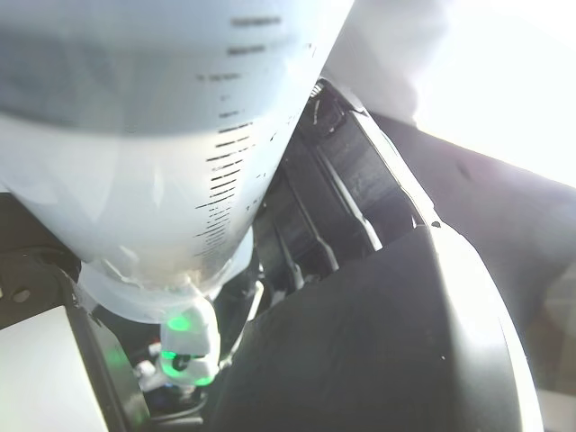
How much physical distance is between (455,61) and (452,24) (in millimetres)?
43

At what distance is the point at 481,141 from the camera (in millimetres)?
431

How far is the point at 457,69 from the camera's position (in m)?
0.37

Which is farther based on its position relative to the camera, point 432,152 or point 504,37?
point 432,152

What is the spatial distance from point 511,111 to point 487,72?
65mm

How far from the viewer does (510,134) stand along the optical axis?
0.41m

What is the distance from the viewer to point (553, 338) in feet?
2.42

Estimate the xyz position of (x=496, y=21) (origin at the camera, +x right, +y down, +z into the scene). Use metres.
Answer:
(0.205, -0.228, 0.317)

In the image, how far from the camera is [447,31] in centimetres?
33.6

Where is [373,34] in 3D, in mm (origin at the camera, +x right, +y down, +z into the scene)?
(79, -239, 361)

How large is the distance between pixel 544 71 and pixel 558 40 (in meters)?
0.03

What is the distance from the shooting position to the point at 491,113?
39.6 cm

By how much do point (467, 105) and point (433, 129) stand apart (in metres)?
0.05

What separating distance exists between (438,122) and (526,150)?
5.07 inches

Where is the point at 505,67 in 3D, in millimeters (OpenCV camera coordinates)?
(235, -193, 349)

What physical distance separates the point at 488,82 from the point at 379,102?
137 mm

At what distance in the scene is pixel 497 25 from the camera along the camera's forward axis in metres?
0.32

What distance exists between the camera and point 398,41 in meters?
0.36

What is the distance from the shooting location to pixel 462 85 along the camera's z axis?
379mm
